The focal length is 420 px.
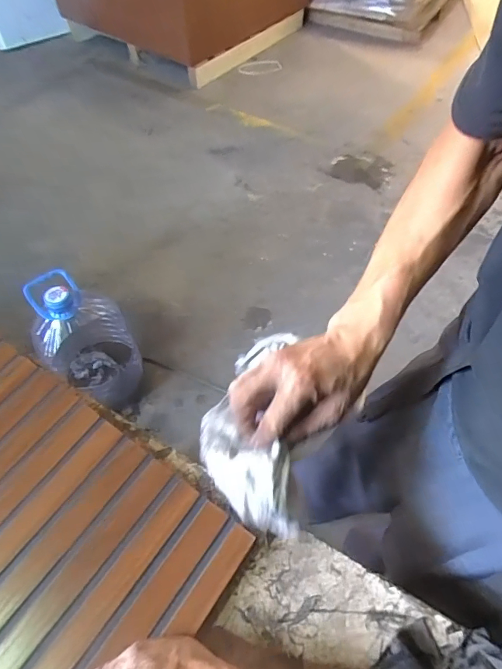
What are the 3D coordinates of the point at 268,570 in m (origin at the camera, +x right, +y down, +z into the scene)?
(0.015, 0.201, 0.354)

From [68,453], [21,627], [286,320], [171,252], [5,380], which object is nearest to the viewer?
[21,627]

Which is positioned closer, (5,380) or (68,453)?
(68,453)

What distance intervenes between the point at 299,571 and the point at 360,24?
2.558 m

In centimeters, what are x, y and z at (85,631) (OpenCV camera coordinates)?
(-12.9, 23.1, 32.3)

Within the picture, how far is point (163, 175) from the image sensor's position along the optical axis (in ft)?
5.868

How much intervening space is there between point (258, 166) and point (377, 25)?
3.653 feet

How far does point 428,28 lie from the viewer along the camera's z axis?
6.973 feet

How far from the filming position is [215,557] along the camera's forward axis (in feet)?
1.134

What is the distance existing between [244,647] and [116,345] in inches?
42.92

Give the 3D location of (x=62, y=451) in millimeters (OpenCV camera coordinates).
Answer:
(-183, 113, 402)

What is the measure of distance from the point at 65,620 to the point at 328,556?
21.8 centimetres

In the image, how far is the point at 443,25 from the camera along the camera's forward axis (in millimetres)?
2120

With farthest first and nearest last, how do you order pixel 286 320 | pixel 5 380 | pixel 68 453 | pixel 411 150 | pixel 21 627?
pixel 411 150 → pixel 286 320 → pixel 5 380 → pixel 68 453 → pixel 21 627

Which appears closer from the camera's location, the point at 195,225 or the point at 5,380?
the point at 5,380

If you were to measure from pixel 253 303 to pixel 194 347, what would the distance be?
0.874 ft

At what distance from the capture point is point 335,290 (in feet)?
4.845

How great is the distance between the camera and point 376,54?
2.146 metres

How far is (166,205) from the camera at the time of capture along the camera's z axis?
68.16 inches

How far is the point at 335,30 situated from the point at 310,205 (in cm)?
116.3

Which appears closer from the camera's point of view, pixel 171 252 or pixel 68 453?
pixel 68 453

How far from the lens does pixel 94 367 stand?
49.51 inches

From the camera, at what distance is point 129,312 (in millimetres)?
1475
